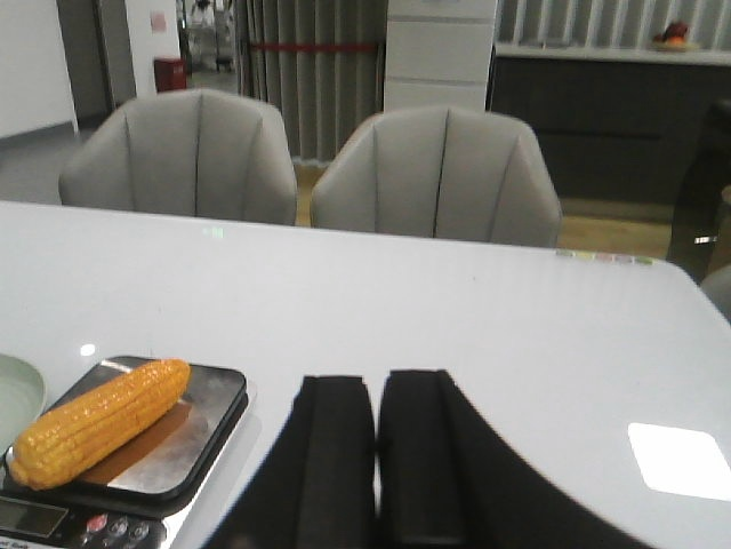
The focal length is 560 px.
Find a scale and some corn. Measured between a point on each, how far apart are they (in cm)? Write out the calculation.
Scale: at (133, 502), depth ~ 37.5 cm
Corn: at (72, 437), depth ~ 36.5 cm
Offset in the image plane ~ 5.8 cm
Depth offset = 37.5 - 36.5 = 1.0 cm
Straight-line distance = sqrt(offset in the image plane**2 + depth offset**2) = sqrt(5.8**2 + 1.0**2) = 5.9 cm
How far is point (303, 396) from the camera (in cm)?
10.6
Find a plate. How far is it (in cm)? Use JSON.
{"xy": [21, 382], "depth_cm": 50.8}
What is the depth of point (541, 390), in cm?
54.2
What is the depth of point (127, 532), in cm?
35.7
